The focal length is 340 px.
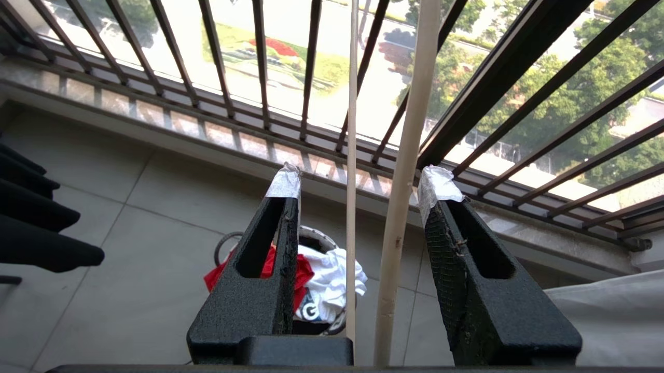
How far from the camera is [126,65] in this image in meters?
1.119

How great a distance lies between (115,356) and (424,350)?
1.068m

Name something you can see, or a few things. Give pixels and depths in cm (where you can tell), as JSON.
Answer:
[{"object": "laundry basket", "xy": [317, 235], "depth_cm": 102.1}, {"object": "red garment", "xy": [305, 274]}]

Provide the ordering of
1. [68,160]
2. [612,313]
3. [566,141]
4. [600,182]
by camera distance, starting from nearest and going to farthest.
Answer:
1. [612,313]
2. [566,141]
3. [600,182]
4. [68,160]

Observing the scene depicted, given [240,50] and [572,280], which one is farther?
[572,280]

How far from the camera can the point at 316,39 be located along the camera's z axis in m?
0.752

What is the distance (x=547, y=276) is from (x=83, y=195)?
187.1 cm

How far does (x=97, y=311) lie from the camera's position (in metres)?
1.159

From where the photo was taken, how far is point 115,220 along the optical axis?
1279 mm

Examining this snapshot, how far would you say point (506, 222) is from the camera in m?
1.162

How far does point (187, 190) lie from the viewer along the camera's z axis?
1.352 meters

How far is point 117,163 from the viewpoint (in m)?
1.355

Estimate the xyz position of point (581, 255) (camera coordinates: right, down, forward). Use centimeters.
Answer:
(85.6, 24.0, 115.4)

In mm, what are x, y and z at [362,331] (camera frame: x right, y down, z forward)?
(109, 538, 1244)

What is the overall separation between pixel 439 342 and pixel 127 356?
42.95 inches

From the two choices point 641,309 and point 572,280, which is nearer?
point 641,309

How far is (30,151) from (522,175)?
1824mm

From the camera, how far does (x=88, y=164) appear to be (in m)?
1.339
